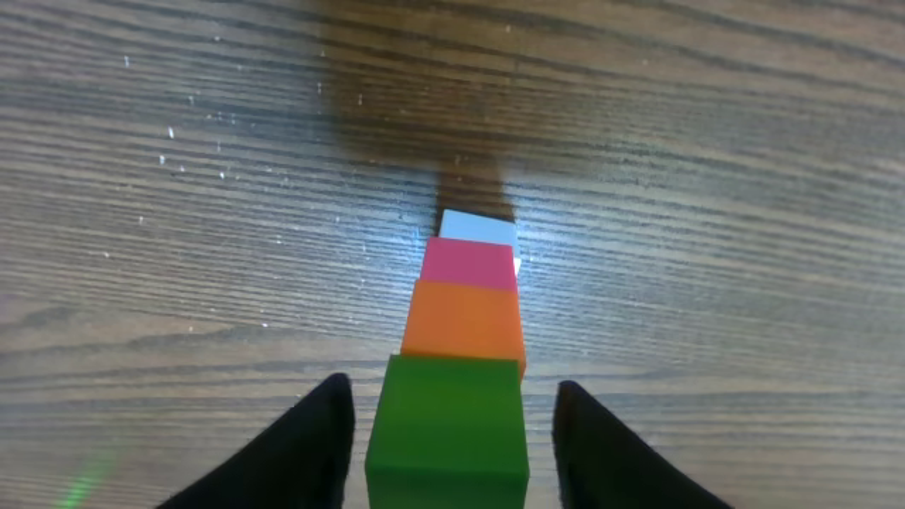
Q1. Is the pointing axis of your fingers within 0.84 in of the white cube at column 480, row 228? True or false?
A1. True.

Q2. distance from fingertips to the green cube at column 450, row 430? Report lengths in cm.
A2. 2.2 cm, roughly.

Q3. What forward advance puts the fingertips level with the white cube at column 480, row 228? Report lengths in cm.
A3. Roughly 7.4 cm.

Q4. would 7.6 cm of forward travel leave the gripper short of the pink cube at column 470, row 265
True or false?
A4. False.

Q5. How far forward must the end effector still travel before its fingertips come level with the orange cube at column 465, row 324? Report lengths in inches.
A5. 0.4 in or so.

